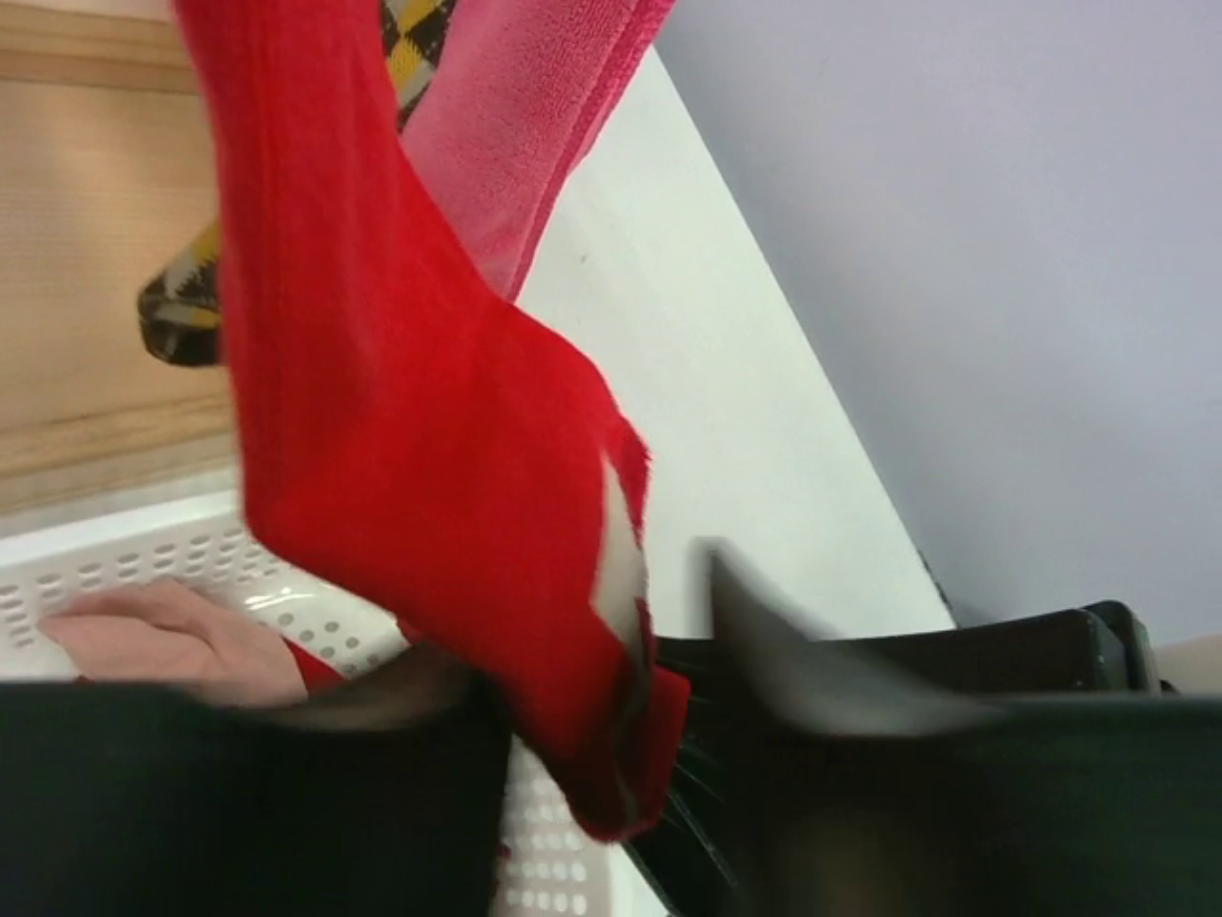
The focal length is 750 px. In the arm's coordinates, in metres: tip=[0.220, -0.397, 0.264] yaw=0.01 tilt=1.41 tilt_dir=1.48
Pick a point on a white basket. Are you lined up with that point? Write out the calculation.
White basket: at (193, 539)
Where the gripper would land if it went straight down: (323, 728)
Gap right in the picture ≈ -0.070 m
Gap up in the picture ≈ 0.053 m
Picture right, in the arm's axes = (cos(yaw), sin(yaw)) = (cos(0.01), sin(0.01)) = (1.000, 0.010)
Picture up, in the arm's axes = (-sin(yaw), cos(yaw)) = (-0.010, 1.000)
Move = gap right · picture right + gap up · picture up = -0.070 · (1.000, 0.010) + 0.053 · (-0.010, 1.000) = (-0.071, 0.052) m
Goal = tip + move = (0.220, -0.397) + (-0.071, 0.052) = (0.149, -0.345) m
Distance to move = √((-0.071)² + 0.052²) = 0.088 m
Lined up (within 0.02 m)? 0.088 ≥ 0.02, so no
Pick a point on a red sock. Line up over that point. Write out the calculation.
Red sock: at (443, 459)
Where the gripper would land if it went straight down: (323, 728)
Gap right in the picture ≈ -0.050 m (as if seen from straight overhead; perspective puts the point's pixel right of the landing spot)
Gap up in the picture ≈ -0.013 m (as if seen from straight overhead; perspective puts the point's pixel above the landing spot)
Picture right, in the arm's axes = (cos(yaw), sin(yaw)) = (cos(0.01), sin(0.01)) = (1.000, 0.010)
Picture up, in the arm's axes = (-sin(yaw), cos(yaw)) = (-0.010, 1.000)
Move = gap right · picture right + gap up · picture up = -0.050 · (1.000, 0.010) + (-0.013) · (-0.010, 1.000) = (-0.050, -0.013) m
Goal = tip + move = (0.220, -0.397) + (-0.050, -0.013) = (0.170, -0.410) m
Distance to move = √((-0.050)² + (-0.013)²) = 0.052 m
Lined up before the move (within 0.02 m)? 0.052 ≥ 0.02, so no
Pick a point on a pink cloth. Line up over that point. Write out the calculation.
Pink cloth: at (155, 631)
Where the gripper would land if it went straight down: (323, 728)
Gap right in the picture ≈ -0.075 m
Gap up in the picture ≈ 0.022 m
Picture right, in the arm's axes = (cos(yaw), sin(yaw)) = (cos(0.01), sin(0.01)) = (1.000, 0.010)
Picture up, in the arm's axes = (-sin(yaw), cos(yaw)) = (-0.010, 1.000)
Move = gap right · picture right + gap up · picture up = -0.075 · (1.000, 0.010) + 0.022 · (-0.010, 1.000) = (-0.075, 0.021) m
Goal = tip + move = (0.220, -0.397) + (-0.075, 0.021) = (0.145, -0.376) m
Distance to move = √((-0.075)² + 0.021²) = 0.078 m
Lined up before the move (within 0.02 m)? 0.078 ≥ 0.02, so no
